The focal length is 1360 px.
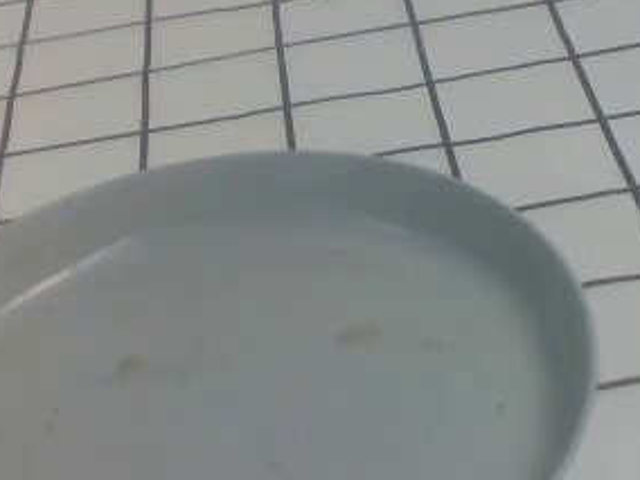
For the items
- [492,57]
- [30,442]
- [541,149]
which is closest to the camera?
[30,442]

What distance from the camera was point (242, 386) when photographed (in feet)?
1.147

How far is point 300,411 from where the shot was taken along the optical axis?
1.109ft

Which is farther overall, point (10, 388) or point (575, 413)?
point (10, 388)

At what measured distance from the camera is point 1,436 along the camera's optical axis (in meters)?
0.351

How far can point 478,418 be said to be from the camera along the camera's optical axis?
32.5 cm

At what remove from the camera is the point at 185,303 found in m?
0.382

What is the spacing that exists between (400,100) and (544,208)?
81 millimetres

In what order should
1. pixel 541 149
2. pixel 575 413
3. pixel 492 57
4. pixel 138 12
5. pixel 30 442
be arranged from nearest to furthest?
1. pixel 575 413
2. pixel 30 442
3. pixel 541 149
4. pixel 492 57
5. pixel 138 12

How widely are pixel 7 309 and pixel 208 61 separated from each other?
14.5 cm

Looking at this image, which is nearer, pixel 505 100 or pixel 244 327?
pixel 244 327

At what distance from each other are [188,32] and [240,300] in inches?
6.68

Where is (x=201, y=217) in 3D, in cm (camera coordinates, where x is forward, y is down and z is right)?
(40.7, -0.7, -3.5)

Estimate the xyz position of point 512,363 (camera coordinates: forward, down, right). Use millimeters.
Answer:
(338, 31, 48)

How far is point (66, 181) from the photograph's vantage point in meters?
0.448

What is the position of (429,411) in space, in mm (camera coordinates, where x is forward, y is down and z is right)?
(329, 42, 27)

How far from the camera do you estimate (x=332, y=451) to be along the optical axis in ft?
1.066

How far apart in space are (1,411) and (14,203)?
0.332 feet

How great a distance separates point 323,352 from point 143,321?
0.056 m

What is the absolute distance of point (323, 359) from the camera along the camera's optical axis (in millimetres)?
353

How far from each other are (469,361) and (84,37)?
25.0cm

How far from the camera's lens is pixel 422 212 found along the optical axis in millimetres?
384
